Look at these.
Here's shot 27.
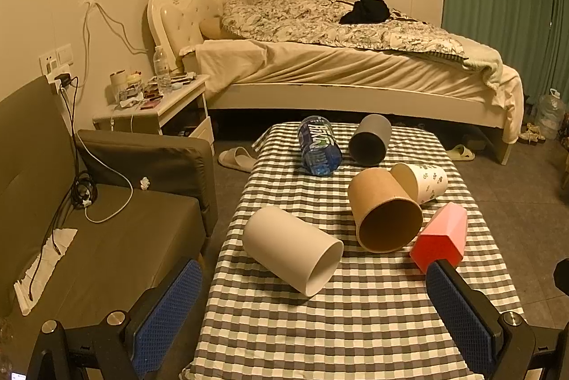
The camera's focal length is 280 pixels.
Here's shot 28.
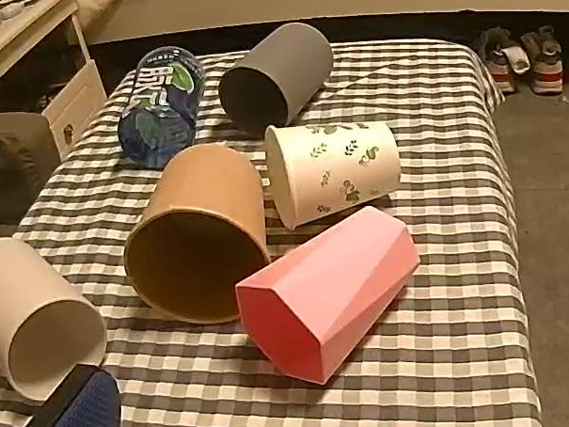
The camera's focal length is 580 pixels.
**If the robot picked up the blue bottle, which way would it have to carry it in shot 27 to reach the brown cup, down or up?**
Down

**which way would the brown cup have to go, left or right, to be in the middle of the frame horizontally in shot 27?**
Left

